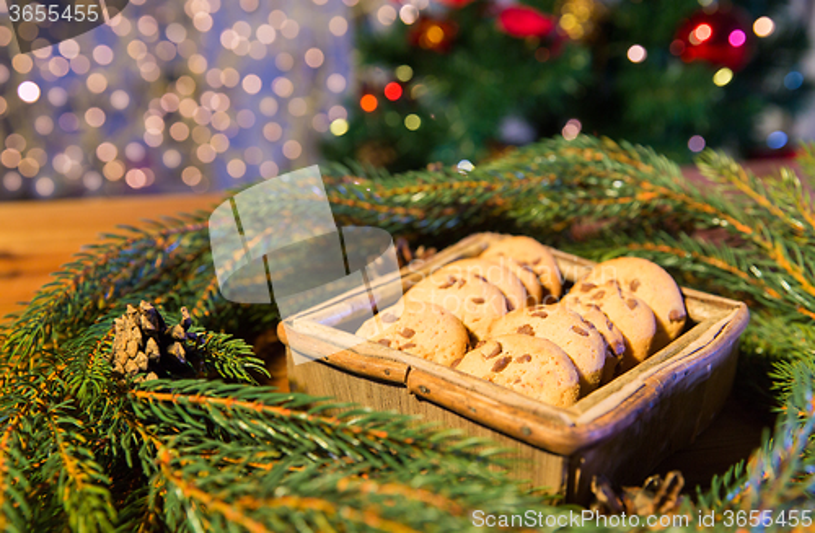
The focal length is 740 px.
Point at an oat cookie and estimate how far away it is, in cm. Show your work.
Position in the image: (525, 369)
Endpoints: (466, 354), (579, 383)
Span in pixels = sqrt((579 - 466)**2 + (383 - 354)**2) = 117 px
Physical span ~ 5.9 cm
Depth = focal length * physical span / span in pixels = 740 * 5.9 / 117 = 37.3 cm
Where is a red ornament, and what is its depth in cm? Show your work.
Position in the image: (716, 39)
Endpoints: (674, 39), (752, 39)
Span in pixels = 752 - 674 = 78 px
Physical span ~ 9.1 cm
Depth = focal length * physical span / span in pixels = 740 * 9.1 / 78 = 86.3 cm
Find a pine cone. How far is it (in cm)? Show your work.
Position in the image: (150, 344)
Endpoints: (113, 347), (201, 339)
Span in pixels = sqrt((201 - 113)**2 + (347 - 339)**2) = 88 px
Physical span ~ 4.5 cm
Depth = focal length * physical span / span in pixels = 740 * 4.5 / 88 = 37.8 cm
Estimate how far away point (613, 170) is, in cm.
56.3
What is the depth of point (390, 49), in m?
1.018
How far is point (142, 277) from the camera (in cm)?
49.5
